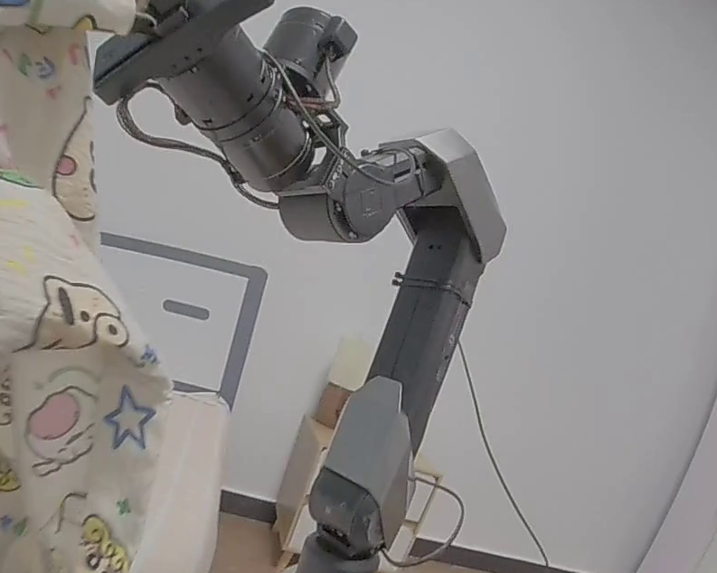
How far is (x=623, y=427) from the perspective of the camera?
6.245 ft

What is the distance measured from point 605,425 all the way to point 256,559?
59.03 inches

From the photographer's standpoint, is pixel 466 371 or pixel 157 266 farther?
pixel 466 371

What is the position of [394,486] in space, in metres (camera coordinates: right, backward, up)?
(0.041, -0.423, -0.183)

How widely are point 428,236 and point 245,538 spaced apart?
1.294 meters

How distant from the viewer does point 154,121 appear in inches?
56.99

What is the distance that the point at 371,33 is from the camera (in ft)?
5.259

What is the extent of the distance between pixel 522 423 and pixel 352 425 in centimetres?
150.9

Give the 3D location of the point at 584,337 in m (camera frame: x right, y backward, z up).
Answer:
(0.872, -1.824, -0.155)

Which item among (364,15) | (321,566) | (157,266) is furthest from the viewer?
(364,15)

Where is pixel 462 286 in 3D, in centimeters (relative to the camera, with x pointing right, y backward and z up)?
(9.9, -46.8, 0.1)

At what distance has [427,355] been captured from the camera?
450 mm

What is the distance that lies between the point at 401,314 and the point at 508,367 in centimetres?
139.8

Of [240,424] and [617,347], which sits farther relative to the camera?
[617,347]

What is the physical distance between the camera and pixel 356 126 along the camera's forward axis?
1.588 metres

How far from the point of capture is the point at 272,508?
1.519m

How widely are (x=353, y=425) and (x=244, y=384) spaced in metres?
1.126

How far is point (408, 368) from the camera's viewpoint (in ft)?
1.475

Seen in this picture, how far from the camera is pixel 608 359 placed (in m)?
1.862

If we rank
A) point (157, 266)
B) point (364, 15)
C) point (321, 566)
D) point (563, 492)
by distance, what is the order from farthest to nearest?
point (563, 492) > point (364, 15) > point (157, 266) > point (321, 566)

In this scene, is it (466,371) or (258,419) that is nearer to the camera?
(258,419)

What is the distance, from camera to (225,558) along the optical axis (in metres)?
1.191

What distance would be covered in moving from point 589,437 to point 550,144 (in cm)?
111.6
